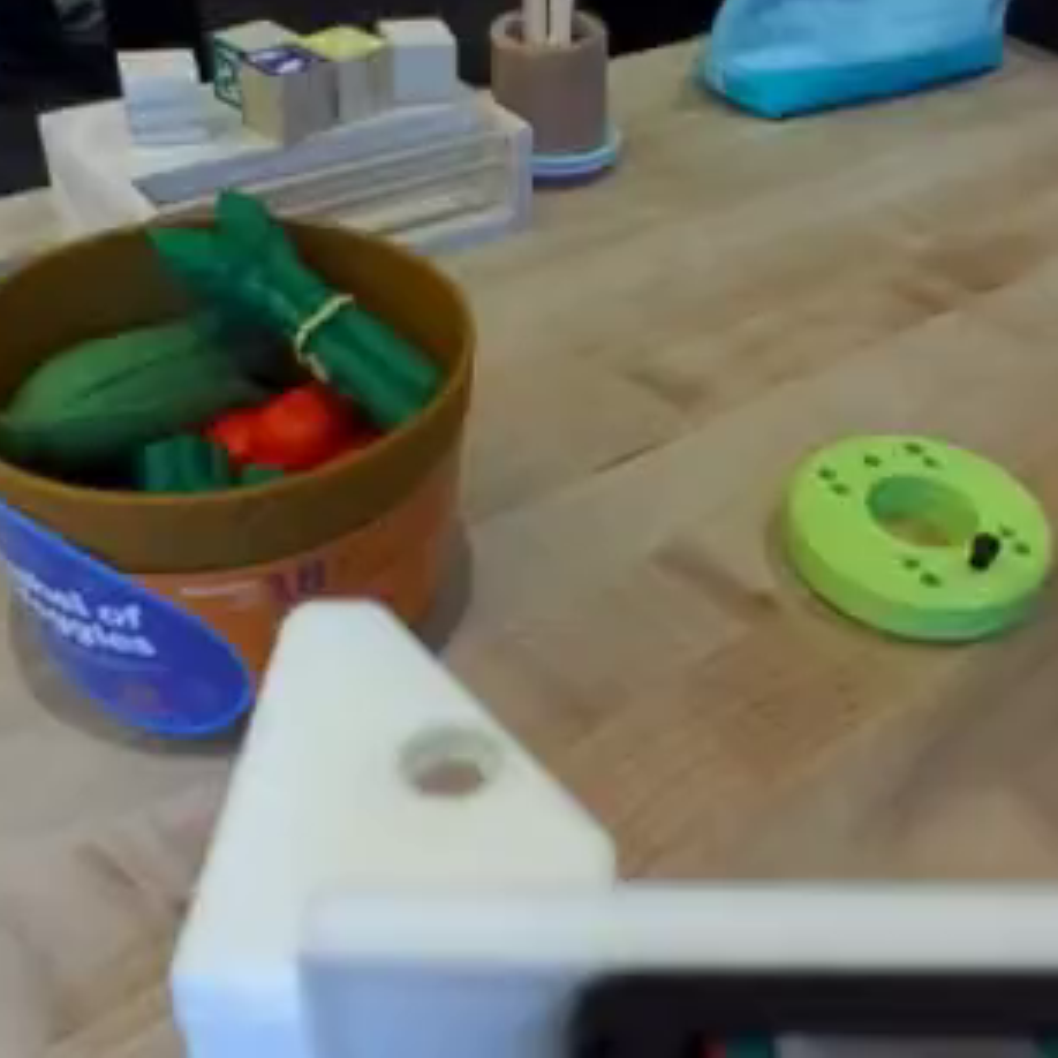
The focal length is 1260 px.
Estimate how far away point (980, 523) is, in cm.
42.1
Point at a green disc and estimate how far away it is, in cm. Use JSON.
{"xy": [917, 534], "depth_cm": 43.6}
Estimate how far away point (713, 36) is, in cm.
71.3
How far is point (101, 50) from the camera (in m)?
2.736
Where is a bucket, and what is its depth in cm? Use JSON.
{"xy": [167, 579], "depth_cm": 29.5}
